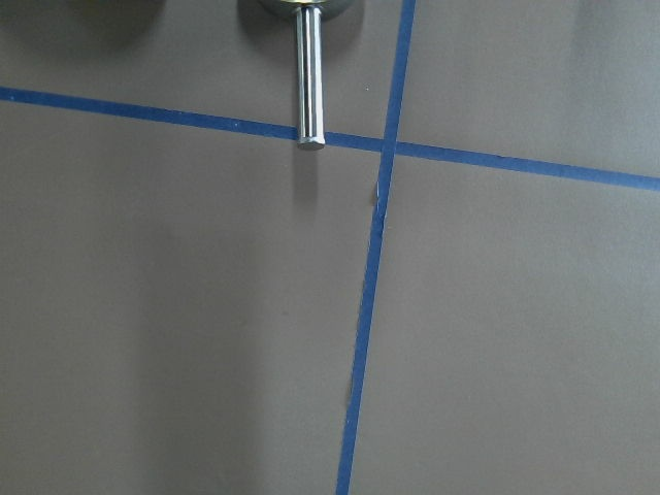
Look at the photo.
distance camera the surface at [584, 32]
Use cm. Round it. 38 centimetres
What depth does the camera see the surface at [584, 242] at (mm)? 378 millimetres
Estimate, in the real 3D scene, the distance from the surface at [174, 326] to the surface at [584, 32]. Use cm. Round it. 39 centimetres
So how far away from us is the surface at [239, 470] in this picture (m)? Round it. 0.37 metres
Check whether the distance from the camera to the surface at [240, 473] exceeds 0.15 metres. Yep
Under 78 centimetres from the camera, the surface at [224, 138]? Yep
